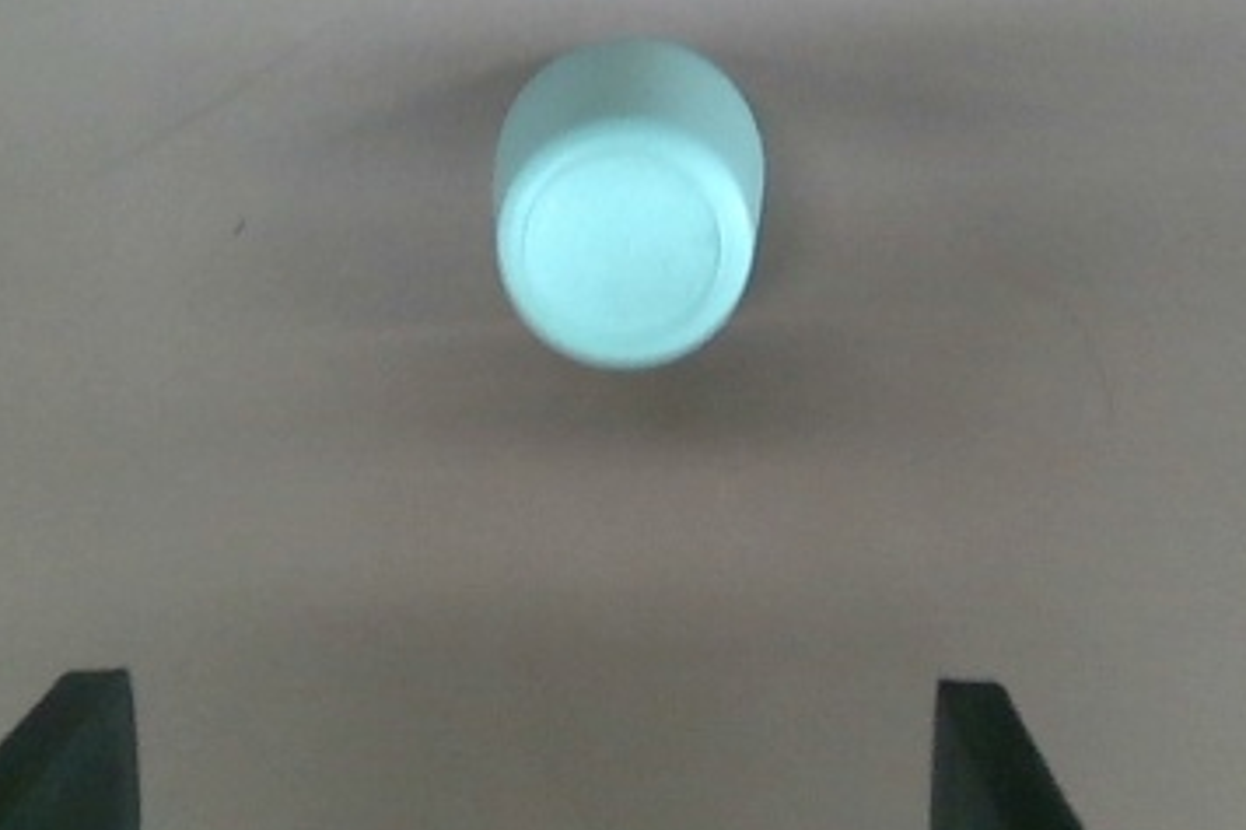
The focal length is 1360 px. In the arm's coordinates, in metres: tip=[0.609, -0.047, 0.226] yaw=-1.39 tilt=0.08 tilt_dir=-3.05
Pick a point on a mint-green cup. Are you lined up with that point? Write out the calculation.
Mint-green cup: at (624, 187)
Where the gripper would land: (589, 353)
Offset right in the picture ≈ 0.009 m
Offset up in the picture ≈ 0.038 m
Picture right, in the arm's axes = (cos(yaw), sin(yaw)) = (cos(-1.39), sin(-1.39)) = (0.180, -0.984)
Picture up, in the arm's axes = (-sin(yaw), cos(yaw)) = (0.984, 0.180)
Move = offset right × picture right + offset up × picture up = 0.009 × (0.180, -0.984) + 0.038 × (0.984, 0.180) = (0.039, -0.002) m
Target = tip + move = (0.609, -0.047) + (0.039, -0.002) = (0.648, -0.049) m
Length of the move = √(0.039² + (-0.002)²) = 0.039 m
Lined up (within 0.02 m)? 0.039 ≥ 0.02, so no
